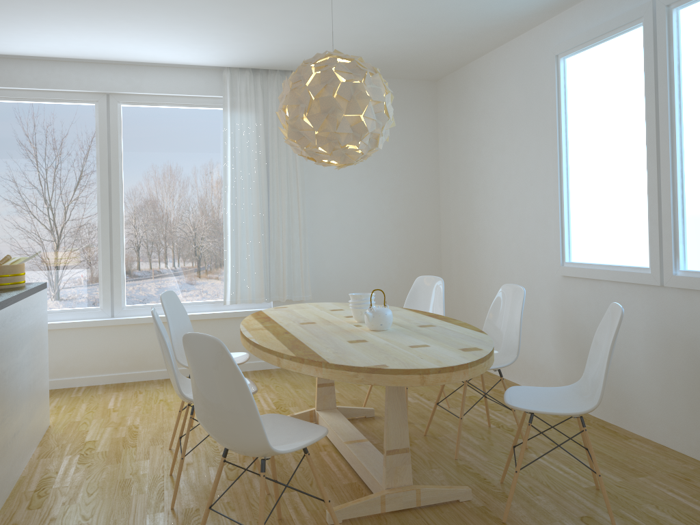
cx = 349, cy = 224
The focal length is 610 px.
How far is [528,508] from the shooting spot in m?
2.67

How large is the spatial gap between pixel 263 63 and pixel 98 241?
208cm

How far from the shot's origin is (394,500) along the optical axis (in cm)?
265

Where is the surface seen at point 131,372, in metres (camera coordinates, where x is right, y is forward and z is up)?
(-1.85, 5.13, -1.26)

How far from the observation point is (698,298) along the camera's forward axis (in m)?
3.14

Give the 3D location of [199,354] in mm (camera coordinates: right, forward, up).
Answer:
(-530, 2136, -459)

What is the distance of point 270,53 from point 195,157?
1.18m

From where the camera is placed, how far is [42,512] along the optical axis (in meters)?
2.75

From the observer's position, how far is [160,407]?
435 centimetres

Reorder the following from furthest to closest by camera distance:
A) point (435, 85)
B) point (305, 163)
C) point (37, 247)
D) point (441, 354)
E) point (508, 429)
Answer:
point (435, 85), point (305, 163), point (37, 247), point (508, 429), point (441, 354)

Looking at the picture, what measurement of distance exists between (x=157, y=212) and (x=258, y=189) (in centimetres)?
90

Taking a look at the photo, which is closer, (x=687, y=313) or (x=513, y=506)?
(x=513, y=506)

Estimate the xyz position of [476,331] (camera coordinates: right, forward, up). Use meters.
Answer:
(0.63, 3.03, -0.54)

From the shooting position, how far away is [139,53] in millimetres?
4862

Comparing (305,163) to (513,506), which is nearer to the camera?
(513,506)

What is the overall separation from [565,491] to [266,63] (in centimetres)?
397

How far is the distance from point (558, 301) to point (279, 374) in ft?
7.98

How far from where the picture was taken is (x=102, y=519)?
105 inches

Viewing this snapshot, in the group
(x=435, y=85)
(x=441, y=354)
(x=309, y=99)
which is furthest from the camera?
(x=435, y=85)

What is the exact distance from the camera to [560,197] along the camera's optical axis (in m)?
4.15

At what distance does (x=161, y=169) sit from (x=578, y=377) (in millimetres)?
3751

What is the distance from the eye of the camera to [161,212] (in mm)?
5317
